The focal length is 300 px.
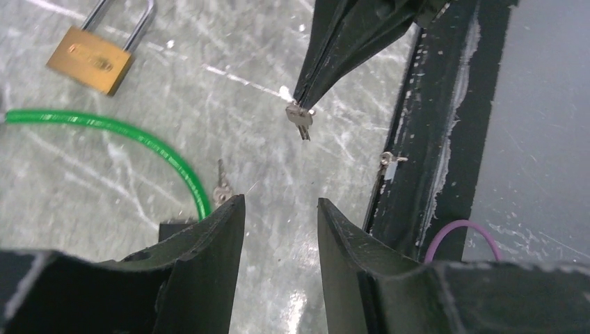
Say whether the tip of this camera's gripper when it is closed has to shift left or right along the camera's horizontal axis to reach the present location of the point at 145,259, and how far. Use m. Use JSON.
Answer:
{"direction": "left", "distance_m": 0.030}

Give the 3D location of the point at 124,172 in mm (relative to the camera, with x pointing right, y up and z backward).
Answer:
(-161, -3, -284)

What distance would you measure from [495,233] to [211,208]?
335 millimetres

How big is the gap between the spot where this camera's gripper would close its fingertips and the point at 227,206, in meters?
0.032

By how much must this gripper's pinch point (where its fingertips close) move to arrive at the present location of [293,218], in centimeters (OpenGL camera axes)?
(0.6, -3.5, -16.6)

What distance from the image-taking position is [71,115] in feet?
0.875

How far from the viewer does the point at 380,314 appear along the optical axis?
5.6cm

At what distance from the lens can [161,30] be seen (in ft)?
1.000

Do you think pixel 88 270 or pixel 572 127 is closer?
pixel 88 270

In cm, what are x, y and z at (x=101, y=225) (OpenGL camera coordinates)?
(-17.8, -5.2, -27.5)

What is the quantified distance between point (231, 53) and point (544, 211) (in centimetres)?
43.3

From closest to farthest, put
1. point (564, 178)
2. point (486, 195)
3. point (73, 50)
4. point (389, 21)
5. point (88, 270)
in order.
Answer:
point (88, 270) → point (389, 21) → point (73, 50) → point (486, 195) → point (564, 178)

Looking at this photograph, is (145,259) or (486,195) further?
(486,195)

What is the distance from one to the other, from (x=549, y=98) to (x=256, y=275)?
447 millimetres

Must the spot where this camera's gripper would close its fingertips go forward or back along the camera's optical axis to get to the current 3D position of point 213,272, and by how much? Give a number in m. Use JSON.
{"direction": "back", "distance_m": 0.052}

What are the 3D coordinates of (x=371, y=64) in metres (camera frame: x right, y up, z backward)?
(0.091, 0.123, -0.354)

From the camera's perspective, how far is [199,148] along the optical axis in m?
0.301

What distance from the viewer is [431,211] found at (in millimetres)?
345

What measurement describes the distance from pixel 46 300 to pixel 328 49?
152 mm

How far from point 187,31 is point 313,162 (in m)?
0.190

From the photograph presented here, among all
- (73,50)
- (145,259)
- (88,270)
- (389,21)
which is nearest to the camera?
(88,270)

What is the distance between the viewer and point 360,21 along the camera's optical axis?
0.141 meters

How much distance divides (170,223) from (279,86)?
0.584 feet

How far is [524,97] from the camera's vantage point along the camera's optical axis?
39.5 cm

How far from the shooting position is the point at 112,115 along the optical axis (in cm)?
28.7

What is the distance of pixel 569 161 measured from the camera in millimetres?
401

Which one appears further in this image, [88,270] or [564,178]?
[564,178]
